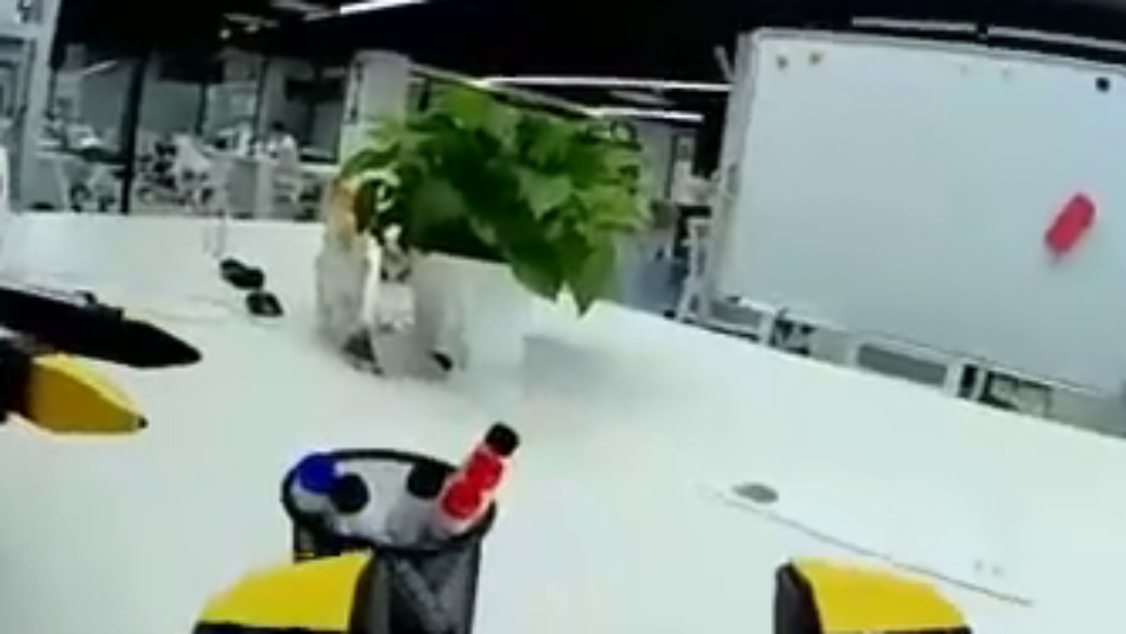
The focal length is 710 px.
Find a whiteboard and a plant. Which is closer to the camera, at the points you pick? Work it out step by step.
Whiteboard: at (895, 173), depth ≈ 132.1 cm
Plant: at (483, 180), depth ≈ 78.0 cm
Comparison: 78.0 < 132.1
Answer: plant
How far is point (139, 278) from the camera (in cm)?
100.7
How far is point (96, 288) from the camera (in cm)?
90.0
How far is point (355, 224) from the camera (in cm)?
89.7
